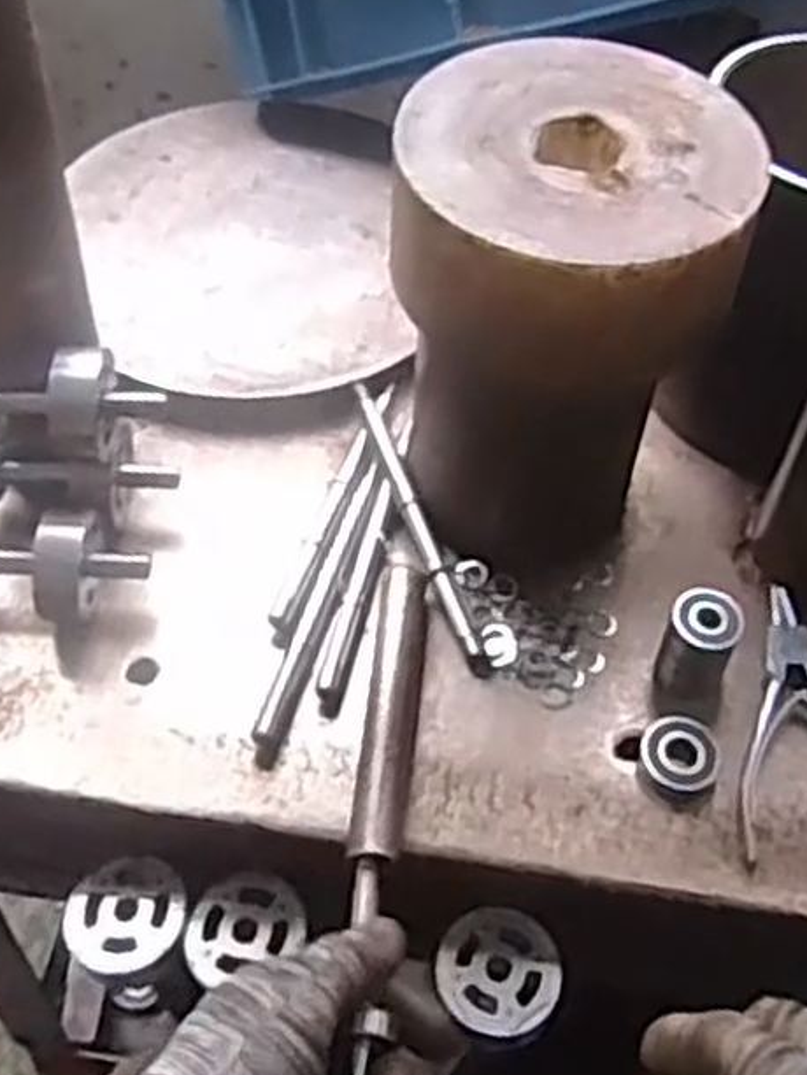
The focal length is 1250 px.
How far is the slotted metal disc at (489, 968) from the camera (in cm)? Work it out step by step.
Opposite edges: (497, 906), (497, 1046)
Actual size ~ 6.0 cm
Size in the image = 1046 - 906 = 140 px
Depth = focal length * actual size / size in the image = 1250 * 6.0 / 140 = 53.6 cm
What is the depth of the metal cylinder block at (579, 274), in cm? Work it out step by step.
Opposite edges: (563, 36), (563, 568)
Actual size ~ 24.4 cm
Size in the image = 568 - 36 = 532 px
Depth = focal length * actual size / size in the image = 1250 * 24.4 / 532 = 57.3 cm
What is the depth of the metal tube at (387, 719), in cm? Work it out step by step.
Opposite edges: (410, 550), (373, 861)
Actual size ~ 14.0 cm
Size in the image = sqrt((410 - 373)**2 + (861 - 550)**2) = 313 px
Depth = focal length * actual size / size in the image = 1250 * 14.0 / 313 = 55.9 cm
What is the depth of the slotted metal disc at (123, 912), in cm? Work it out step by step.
Opposite edges: (61, 919), (186, 919)
Actual size ~ 5.5 cm
Size in the image = 186 - 61 = 125 px
Depth = focal length * actual size / size in the image = 1250 * 5.5 / 125 = 55.0 cm
